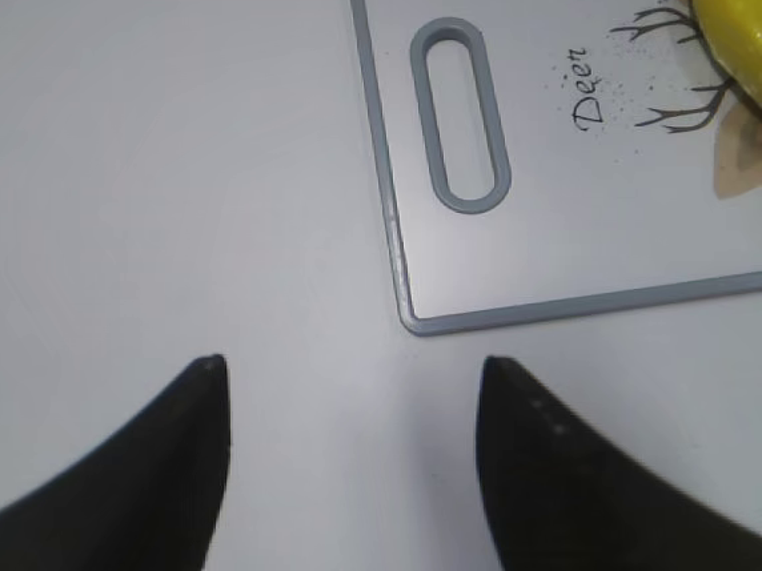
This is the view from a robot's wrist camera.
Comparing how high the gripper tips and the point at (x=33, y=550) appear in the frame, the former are higher.
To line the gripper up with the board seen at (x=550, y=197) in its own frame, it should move 10 cm to the right and 3 cm down.
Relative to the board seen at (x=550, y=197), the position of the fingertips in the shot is lower.
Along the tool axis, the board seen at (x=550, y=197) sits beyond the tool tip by 22 cm.
